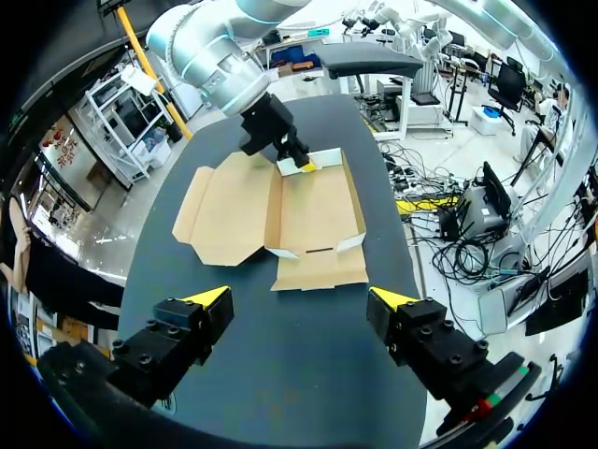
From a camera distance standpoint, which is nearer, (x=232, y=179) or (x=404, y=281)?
(x=404, y=281)

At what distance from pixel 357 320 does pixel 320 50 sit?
79.07 inches

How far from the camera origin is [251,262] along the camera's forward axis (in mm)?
330

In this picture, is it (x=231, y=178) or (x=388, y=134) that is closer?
(x=231, y=178)

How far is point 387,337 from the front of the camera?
8.0 centimetres

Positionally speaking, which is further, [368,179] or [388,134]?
[388,134]

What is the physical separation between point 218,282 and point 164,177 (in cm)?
256.3

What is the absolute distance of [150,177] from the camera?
7.569 feet

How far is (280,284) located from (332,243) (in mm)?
104

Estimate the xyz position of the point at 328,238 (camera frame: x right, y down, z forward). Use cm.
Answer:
(4.6, 3.1, 32.1)

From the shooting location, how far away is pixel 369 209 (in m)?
0.336

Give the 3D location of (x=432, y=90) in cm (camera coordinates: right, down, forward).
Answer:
(129.3, -126.9, 130.1)

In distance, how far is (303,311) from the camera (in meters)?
0.267

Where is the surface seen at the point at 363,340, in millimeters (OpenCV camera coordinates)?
(87, 166, 225)

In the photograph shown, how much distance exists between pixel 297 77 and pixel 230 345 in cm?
276.1

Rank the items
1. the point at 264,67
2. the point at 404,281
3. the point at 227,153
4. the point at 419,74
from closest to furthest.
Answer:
the point at 404,281, the point at 227,153, the point at 419,74, the point at 264,67

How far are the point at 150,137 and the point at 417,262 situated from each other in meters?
3.715

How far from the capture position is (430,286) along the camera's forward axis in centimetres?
78.3

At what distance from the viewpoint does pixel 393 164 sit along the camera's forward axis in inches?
52.53

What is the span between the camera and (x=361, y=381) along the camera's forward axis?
0.192 metres

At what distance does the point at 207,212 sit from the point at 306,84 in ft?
7.262

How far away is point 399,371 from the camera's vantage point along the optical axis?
0.185m

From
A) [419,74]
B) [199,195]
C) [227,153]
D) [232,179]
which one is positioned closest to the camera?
[199,195]
